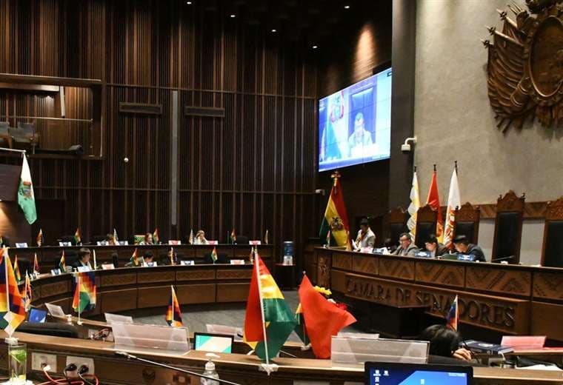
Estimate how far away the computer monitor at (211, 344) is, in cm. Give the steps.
Edge pixels: (193, 341), (233, 345)
Real span ≈ 20.9 cm
Span in pixels = √((233 - 193)² + (345 - 341)²) = 40 px
Focal length ≈ 550 px
Distance from the camera = focal length × real span / span in pixels = 550 × 20.9 / 40 = 287.4 cm
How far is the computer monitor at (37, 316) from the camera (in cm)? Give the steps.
Edge pixels: (27, 315), (46, 315)
Real span ≈ 14.5 cm
Span in pixels = 46 - 27 = 19 px
Distance from the camera = focal length × real span / span in pixels = 550 × 14.5 / 19 = 419.7 cm
